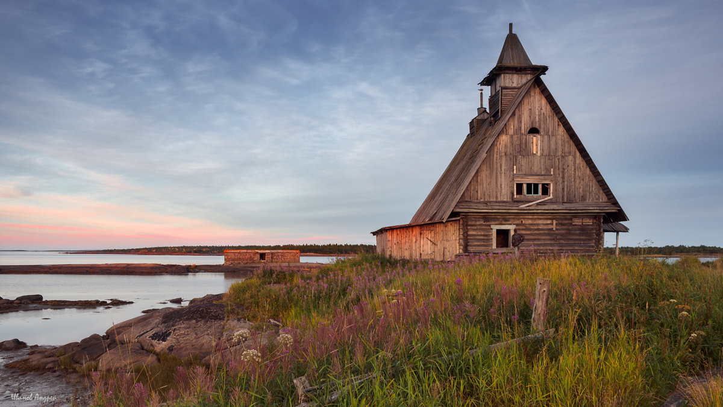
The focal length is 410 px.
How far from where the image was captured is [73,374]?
9.12 m

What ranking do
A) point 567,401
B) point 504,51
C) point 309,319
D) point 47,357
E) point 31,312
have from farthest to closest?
point 504,51 → point 31,312 → point 47,357 → point 309,319 → point 567,401

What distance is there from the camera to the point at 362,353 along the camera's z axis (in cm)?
433

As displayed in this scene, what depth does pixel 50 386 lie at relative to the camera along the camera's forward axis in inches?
326

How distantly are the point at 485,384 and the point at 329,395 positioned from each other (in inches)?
61.4

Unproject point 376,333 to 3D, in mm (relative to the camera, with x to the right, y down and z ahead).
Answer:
(175, 1480, 4711)

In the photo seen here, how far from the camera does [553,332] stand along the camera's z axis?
5008 mm

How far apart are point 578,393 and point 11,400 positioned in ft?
30.7

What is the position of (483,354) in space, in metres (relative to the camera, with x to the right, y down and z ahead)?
(1.31, 1.63, 4.45)

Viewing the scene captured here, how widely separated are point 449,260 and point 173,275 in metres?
36.5

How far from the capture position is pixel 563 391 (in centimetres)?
384

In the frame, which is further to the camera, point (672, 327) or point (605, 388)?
point (672, 327)

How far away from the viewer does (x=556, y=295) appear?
6703 millimetres

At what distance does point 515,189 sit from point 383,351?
1716 cm

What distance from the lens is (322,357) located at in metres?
4.18

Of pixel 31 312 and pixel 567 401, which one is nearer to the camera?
pixel 567 401

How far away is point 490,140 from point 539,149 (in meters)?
2.56

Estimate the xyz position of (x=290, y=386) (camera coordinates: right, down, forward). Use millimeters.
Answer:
(-674, 1723, 3908)

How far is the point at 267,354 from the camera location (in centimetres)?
413

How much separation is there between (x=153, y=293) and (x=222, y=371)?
87.2 feet

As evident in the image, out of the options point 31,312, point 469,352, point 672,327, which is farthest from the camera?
point 31,312

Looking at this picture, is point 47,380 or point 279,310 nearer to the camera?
point 47,380

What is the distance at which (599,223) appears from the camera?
786 inches
